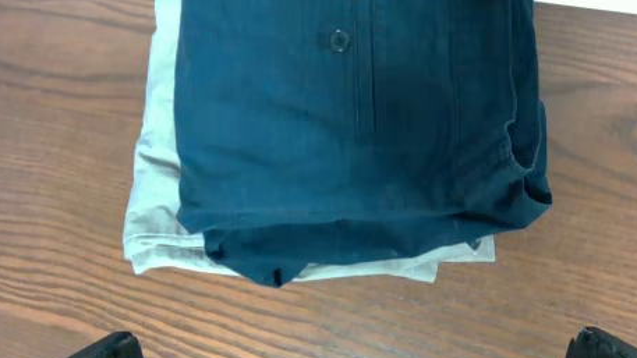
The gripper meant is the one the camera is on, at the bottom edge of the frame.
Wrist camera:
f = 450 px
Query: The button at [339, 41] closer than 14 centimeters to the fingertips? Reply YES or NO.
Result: NO
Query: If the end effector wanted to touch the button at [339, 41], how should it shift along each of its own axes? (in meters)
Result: left by 0.011 / up by 0.032 / forward by 0.242
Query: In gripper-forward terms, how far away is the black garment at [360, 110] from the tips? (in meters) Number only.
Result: 0.216
